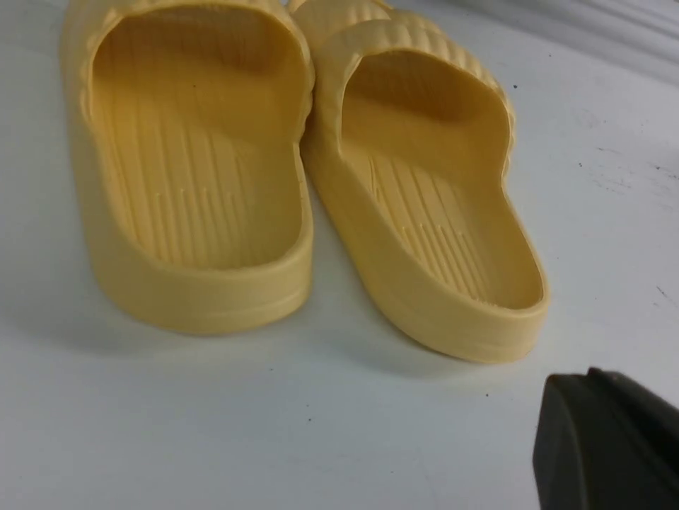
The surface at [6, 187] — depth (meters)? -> 0.247 meters
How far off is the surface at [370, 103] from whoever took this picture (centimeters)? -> 33.7 centimeters
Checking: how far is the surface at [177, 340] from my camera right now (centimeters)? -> 22.4 centimeters
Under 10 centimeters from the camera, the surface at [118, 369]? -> No
